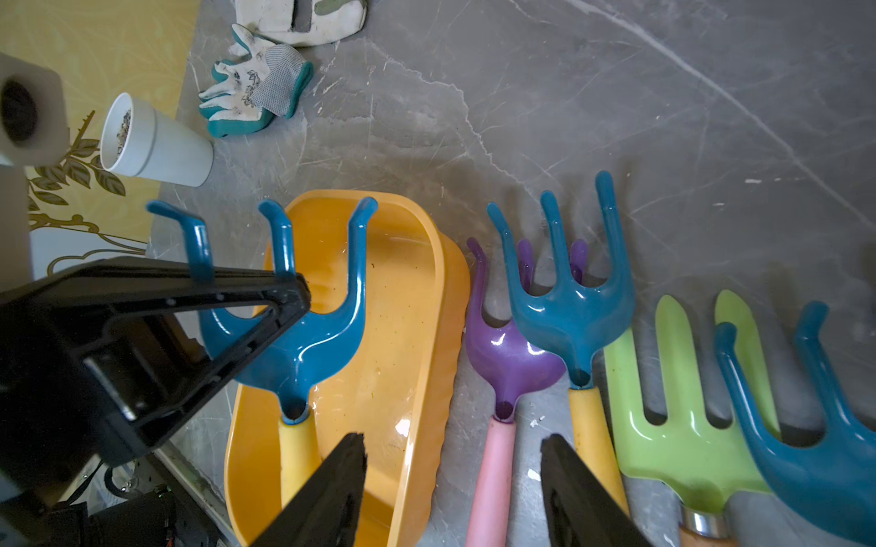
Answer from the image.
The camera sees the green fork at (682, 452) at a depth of 16.2 centimetres.
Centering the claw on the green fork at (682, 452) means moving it 12.3 centimetres to the right and 6.2 centimetres down.
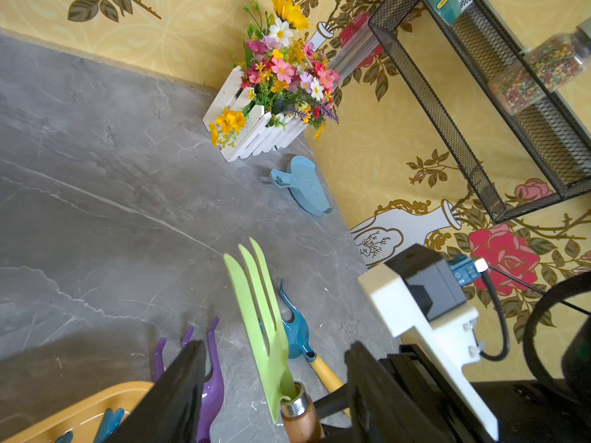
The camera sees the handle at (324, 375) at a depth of 36.4 centimetres.
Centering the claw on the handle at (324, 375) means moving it 7.9 centimetres to the right and 27.5 centimetres down.
